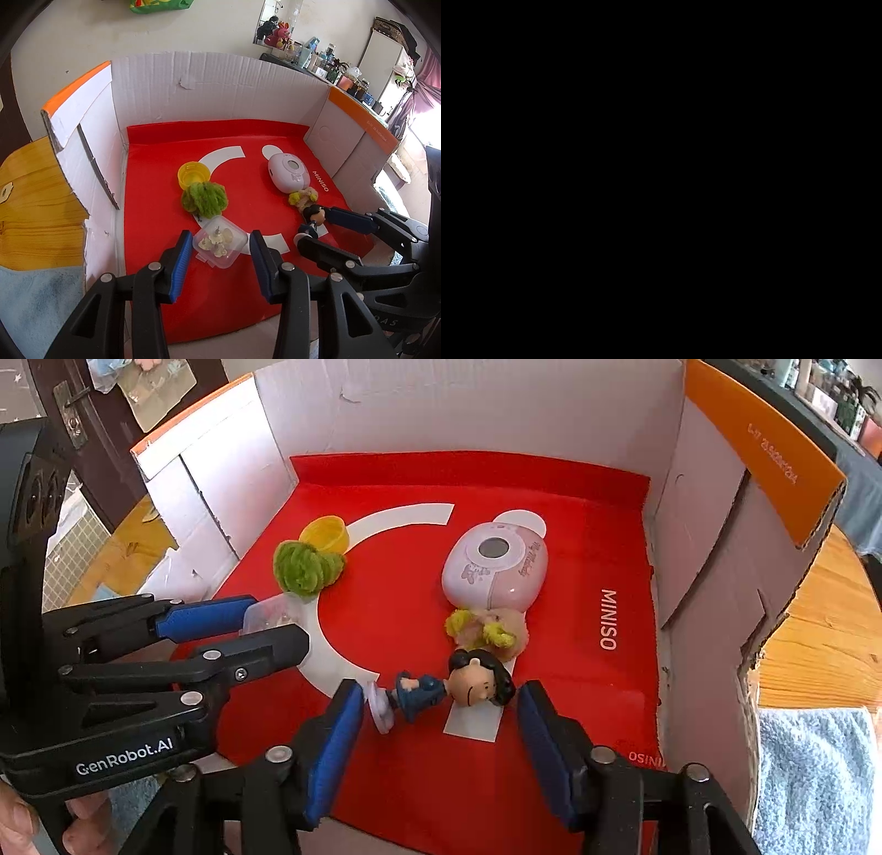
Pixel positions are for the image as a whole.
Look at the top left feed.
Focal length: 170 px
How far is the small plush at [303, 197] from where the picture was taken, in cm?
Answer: Maybe 15.9 cm.
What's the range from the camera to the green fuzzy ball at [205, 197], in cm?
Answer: Estimated at 12.7 cm.
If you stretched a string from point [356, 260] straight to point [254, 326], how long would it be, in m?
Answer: Around 0.083 m.
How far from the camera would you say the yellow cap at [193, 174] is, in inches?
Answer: Approximately 6.0 in.
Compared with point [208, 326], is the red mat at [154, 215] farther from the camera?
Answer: yes
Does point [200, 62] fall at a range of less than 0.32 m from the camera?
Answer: yes
